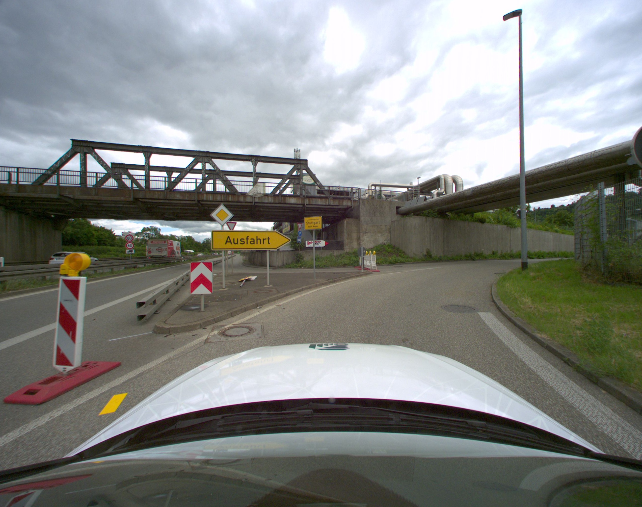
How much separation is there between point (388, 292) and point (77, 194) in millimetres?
25833

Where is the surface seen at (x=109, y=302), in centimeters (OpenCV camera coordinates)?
(-695, 159, 775)

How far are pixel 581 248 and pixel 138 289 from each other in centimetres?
1730

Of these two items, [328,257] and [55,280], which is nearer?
[55,280]

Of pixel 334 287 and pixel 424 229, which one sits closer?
pixel 334 287

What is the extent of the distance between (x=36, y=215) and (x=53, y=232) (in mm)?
2116

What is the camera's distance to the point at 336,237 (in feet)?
91.9

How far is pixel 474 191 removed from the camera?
58.8ft

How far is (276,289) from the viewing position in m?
9.29

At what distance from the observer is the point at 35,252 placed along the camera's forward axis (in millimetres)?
22905

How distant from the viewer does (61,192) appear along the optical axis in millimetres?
19377

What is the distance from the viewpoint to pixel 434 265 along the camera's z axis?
17.6m

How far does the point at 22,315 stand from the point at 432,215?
2646cm

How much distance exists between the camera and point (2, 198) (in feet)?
64.4

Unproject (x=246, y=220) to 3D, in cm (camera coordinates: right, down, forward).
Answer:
(-998, -399, 3036)

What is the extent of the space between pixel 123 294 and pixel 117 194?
16.2m

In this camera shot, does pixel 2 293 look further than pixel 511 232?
No

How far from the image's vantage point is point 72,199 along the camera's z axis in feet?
67.6

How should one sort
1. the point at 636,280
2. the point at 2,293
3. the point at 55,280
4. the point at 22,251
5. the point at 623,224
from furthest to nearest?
the point at 22,251
the point at 623,224
the point at 55,280
the point at 2,293
the point at 636,280

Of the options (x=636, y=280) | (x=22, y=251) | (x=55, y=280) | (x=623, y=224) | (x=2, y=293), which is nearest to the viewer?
(x=636, y=280)

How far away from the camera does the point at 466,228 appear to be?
24810mm

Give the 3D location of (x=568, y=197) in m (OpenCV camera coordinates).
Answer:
(7.04, -1.57, 6.95)

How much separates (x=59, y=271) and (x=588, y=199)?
20.9m
